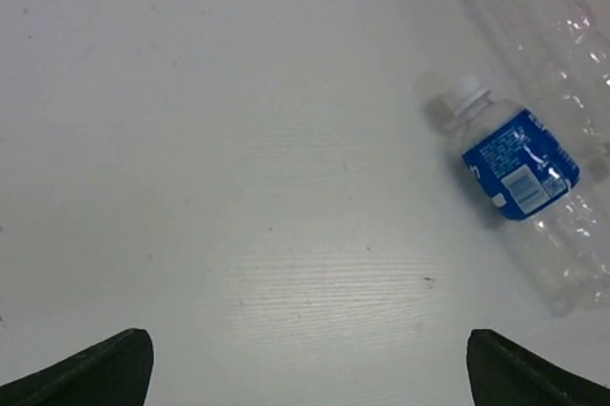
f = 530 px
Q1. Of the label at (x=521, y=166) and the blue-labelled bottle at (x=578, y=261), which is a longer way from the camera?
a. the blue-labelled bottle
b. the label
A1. a

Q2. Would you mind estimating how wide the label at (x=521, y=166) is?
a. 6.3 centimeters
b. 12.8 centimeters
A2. a

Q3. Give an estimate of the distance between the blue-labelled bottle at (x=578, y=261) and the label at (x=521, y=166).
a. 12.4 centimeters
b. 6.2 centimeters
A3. a

